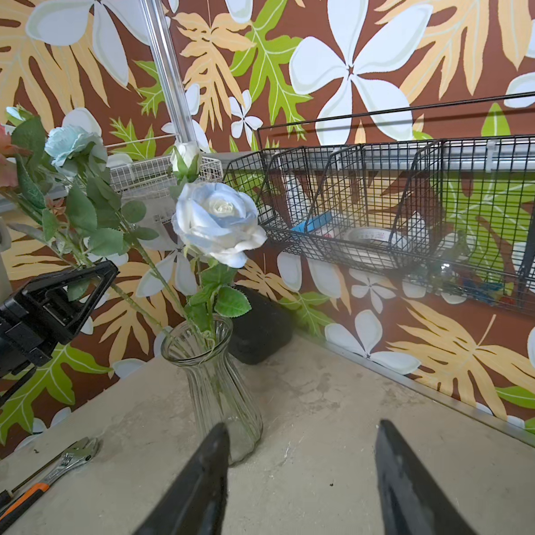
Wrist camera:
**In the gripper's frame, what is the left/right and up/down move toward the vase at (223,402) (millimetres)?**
left by 113, down by 266

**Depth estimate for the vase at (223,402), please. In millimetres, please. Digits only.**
430

